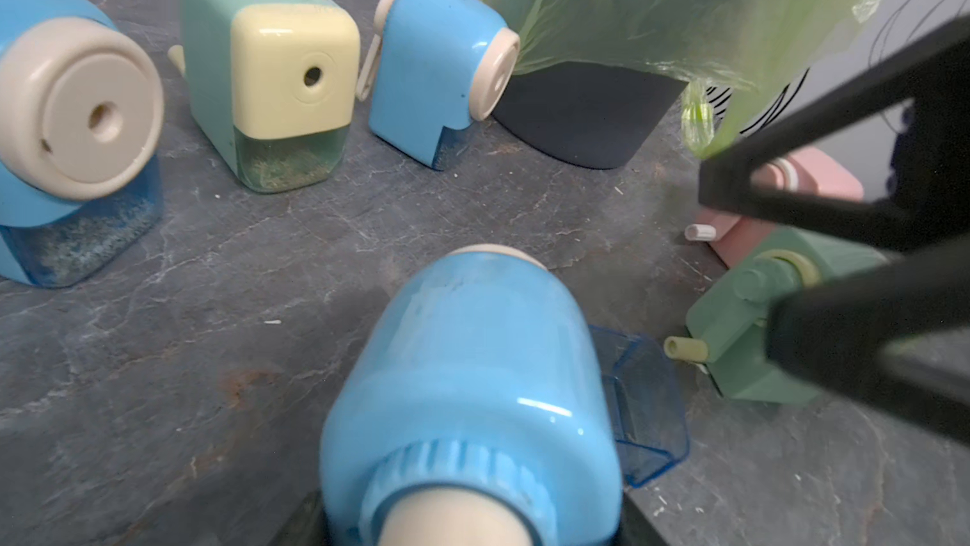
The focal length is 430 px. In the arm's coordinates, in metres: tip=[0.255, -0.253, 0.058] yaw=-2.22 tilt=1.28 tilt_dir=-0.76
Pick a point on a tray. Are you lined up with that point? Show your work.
Tray: pixel (645, 408)
Where the gripper would land if lowered straight down: (461, 507)
Offset right in the image ~ 0.114 m
Offset up in the image ~ 0.069 m
Image right, in the arm's axes = (cos(yaw), sin(yaw)) = (cos(-2.22), sin(-2.22)) = (-0.605, -0.797)
Image up, in the arm's axes = (-sin(yaw), cos(yaw)) = (0.797, -0.605)
Move = offset right * image right + offset up * image up = 0.114 * (-0.605, -0.797) + 0.069 * (0.797, -0.605) = (-0.014, -0.133) m
Target = tip + move = (0.255, -0.253) + (-0.014, -0.133) = (0.241, -0.386) m
Distance to move = sqrt((-0.014)**2 + (-0.133)**2) = 0.134 m
Lined up (within 0.02 m)? 0.134 >= 0.02, so no
